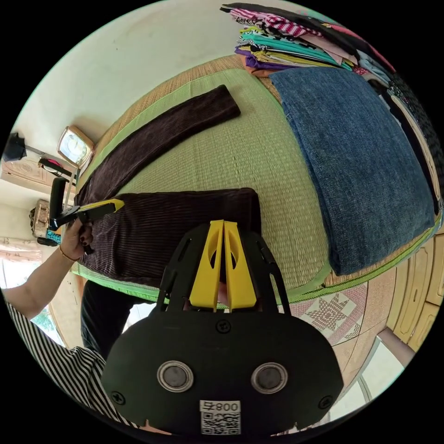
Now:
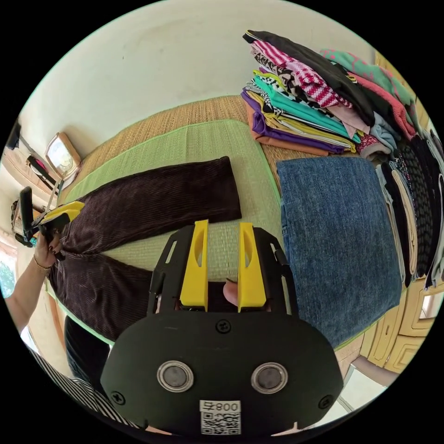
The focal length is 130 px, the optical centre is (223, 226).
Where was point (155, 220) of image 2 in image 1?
[166, 142]
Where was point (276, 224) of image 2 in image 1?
[281, 119]
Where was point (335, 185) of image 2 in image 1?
[326, 83]
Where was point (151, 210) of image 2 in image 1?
[162, 137]
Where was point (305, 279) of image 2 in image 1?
[323, 149]
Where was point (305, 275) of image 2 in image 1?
[321, 145]
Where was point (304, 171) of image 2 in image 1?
[294, 74]
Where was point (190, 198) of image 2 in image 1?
[197, 117]
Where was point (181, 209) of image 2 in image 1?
[189, 126]
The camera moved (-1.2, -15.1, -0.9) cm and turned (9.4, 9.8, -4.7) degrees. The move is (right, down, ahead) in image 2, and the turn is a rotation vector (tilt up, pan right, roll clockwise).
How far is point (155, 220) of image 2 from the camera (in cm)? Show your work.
Same point in image 1: (166, 142)
Lens distortion: too large to triangulate
Depth ≈ 25.9 cm
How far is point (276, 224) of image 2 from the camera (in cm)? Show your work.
Same point in image 1: (281, 119)
Lens distortion: too large to triangulate
Depth ≈ 23.0 cm
